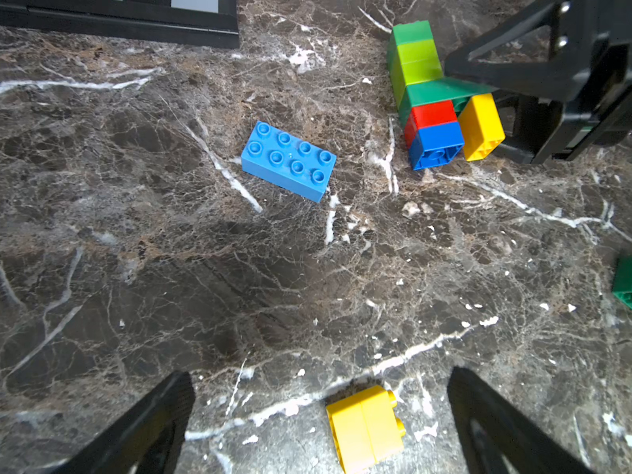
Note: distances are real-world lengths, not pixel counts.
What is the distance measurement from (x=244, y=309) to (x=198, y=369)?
0.137 feet

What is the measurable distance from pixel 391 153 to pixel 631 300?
0.831 ft

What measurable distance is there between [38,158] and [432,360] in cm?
30.2

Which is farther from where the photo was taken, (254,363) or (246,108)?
(246,108)

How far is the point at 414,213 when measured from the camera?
0.732 feet

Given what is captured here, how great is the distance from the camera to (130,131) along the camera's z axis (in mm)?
192

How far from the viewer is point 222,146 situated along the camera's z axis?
0.669 ft

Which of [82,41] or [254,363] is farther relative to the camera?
[82,41]

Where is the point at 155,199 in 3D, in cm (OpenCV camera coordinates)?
(-11.2, -2.5, 18.4)

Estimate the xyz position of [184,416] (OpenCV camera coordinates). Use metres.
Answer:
(-0.045, 0.057, 0.093)

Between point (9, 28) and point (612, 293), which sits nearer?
point (9, 28)

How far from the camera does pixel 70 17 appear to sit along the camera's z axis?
0.611 feet

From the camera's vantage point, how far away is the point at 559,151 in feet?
0.68

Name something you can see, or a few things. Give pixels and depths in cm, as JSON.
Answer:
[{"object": "loose yellow brick", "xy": [364, 427], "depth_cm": 16.2}, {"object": "light blue brick", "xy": [288, 160], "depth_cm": 19.0}, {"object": "brick assembly", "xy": [419, 69], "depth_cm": 22.2}]

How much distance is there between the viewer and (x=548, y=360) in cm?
21.6

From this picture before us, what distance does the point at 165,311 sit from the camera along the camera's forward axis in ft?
0.56

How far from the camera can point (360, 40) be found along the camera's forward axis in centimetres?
25.8

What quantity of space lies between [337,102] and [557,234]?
23.5 centimetres
